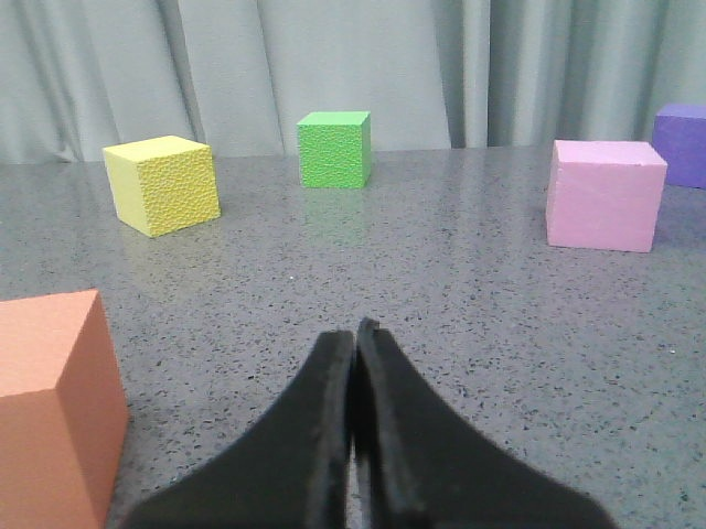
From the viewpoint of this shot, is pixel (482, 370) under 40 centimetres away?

yes

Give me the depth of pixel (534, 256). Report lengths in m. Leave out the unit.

0.358

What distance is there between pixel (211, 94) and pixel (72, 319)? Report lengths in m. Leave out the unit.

0.457

